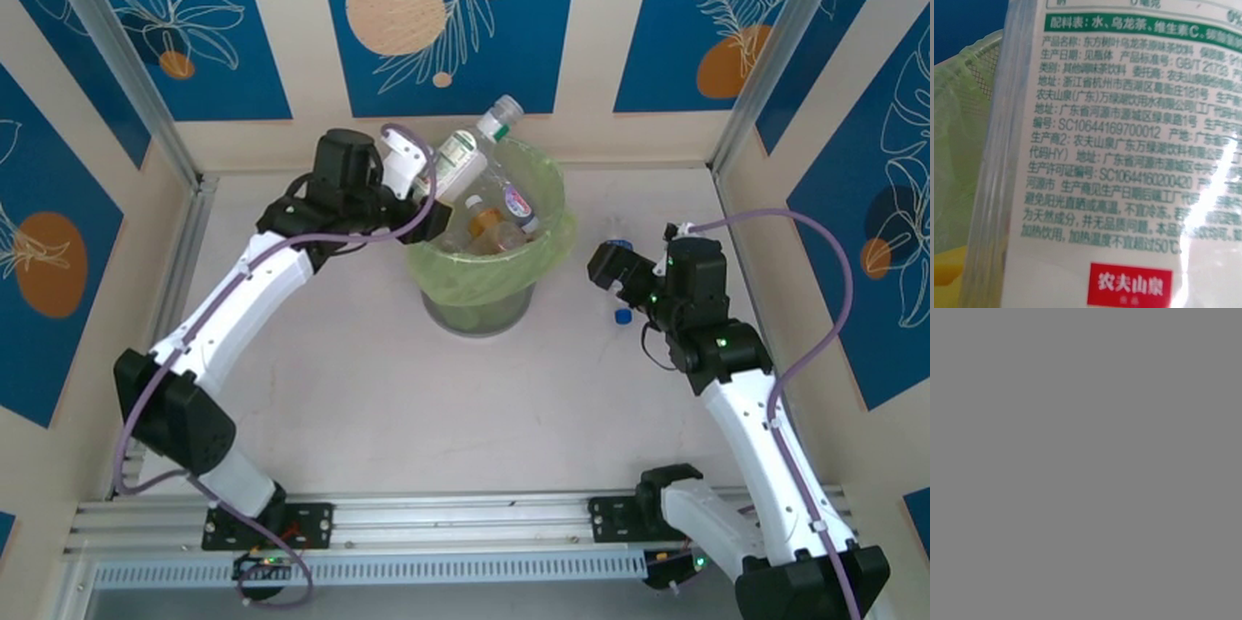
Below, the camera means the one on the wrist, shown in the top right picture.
- the white printed label at (1135, 157) camera depth: 2 in
- Gripper-view vertical move to the white printed label at (1135, 157): Up
